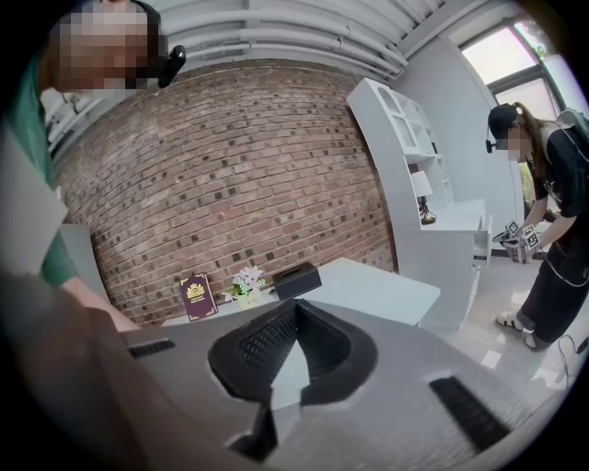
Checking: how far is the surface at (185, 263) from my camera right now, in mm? 644 millimetres
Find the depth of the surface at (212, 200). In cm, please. 69 centimetres
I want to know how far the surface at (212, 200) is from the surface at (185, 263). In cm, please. 39 centimetres
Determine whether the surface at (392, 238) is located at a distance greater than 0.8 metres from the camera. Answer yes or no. Yes
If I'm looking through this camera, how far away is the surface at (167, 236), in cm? 61 centimetres
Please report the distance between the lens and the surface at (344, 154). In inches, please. 37 inches
